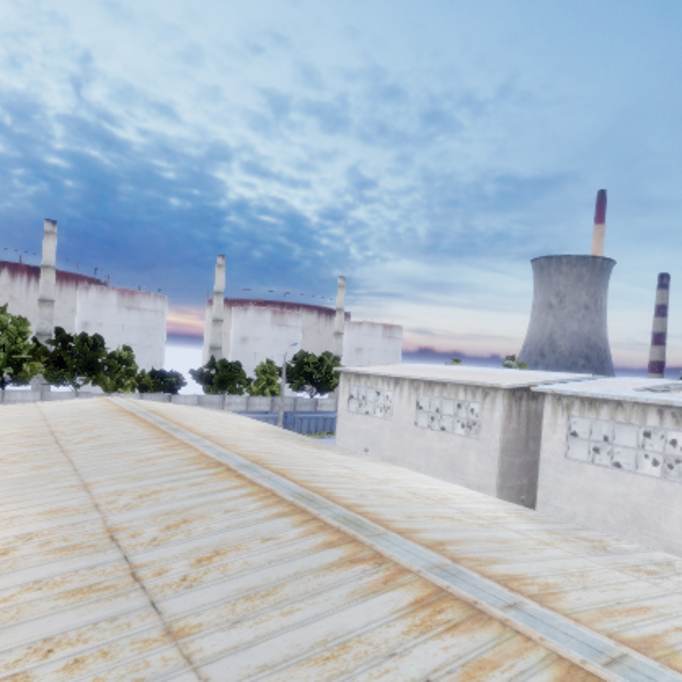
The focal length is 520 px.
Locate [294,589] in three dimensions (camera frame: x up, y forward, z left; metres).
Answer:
(-3.42, 6.97, 0.61)

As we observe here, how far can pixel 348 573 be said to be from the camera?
7.34 m

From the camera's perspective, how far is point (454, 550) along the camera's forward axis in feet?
27.3

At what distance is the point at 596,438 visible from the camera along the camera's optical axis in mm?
26483

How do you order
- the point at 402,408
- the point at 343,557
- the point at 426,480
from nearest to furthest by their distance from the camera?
the point at 343,557
the point at 426,480
the point at 402,408

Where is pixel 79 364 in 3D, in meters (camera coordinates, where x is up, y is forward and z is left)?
(-2.85, 56.66, 26.46)

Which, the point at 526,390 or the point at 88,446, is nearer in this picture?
the point at 88,446

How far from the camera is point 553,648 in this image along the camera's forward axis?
207 inches

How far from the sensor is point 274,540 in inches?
342

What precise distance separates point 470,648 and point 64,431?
18.4m

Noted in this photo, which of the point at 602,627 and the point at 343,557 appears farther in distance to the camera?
the point at 343,557

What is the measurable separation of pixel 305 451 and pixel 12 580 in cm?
1161

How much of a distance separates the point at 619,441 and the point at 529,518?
19.0 m

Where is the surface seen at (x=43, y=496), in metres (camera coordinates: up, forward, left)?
(-3.48, 11.90, 6.40)

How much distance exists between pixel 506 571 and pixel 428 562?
47.8 inches

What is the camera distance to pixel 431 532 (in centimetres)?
933

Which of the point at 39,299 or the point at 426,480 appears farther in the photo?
the point at 39,299

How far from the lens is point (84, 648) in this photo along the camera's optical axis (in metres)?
5.98

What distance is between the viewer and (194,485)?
12.2m

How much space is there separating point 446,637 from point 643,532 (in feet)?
60.6

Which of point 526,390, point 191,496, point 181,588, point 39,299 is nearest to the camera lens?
point 181,588

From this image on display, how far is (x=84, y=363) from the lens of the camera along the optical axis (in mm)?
54637

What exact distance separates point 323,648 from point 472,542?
4288 millimetres
